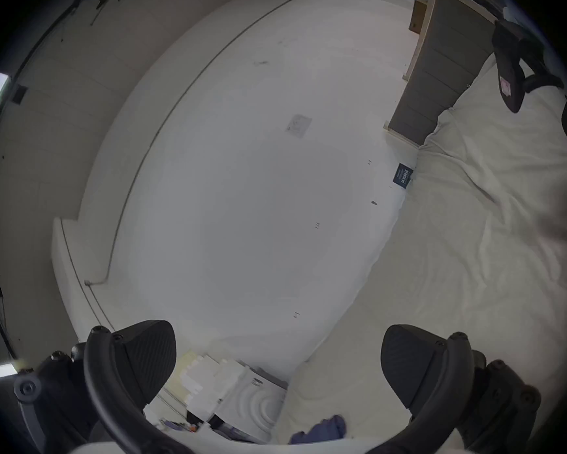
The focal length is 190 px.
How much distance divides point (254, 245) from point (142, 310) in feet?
5.496

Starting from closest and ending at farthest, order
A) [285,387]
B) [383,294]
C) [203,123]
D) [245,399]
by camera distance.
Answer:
1. [383,294]
2. [245,399]
3. [285,387]
4. [203,123]

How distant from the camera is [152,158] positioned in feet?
5.835

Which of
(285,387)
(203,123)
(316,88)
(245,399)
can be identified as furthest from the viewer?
(203,123)

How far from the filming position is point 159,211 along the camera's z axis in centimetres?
164.3

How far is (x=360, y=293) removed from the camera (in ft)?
3.301

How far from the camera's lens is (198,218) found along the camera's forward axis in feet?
4.957

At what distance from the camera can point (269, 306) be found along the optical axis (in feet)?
4.259

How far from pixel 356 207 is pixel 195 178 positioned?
4.608 ft

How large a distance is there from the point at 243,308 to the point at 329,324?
0.665 meters

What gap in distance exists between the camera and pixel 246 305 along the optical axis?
4.388ft

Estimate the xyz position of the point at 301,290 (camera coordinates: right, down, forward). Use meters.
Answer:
(0.127, 0.446, 1.259)

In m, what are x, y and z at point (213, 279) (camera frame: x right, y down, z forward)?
(-0.584, 0.434, 1.421)

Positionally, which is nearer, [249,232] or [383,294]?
[383,294]

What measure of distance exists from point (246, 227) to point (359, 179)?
91.3 cm

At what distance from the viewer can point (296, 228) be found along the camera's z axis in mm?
1315

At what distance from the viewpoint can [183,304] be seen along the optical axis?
57.94 inches

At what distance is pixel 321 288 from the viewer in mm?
1228

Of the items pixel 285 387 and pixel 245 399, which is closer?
pixel 245 399

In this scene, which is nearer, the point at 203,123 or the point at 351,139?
the point at 351,139

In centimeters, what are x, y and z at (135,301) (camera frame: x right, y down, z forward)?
(-179.1, 87.4, 164.6)

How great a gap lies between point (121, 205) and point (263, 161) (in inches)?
78.54

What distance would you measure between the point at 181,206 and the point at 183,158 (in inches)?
20.75
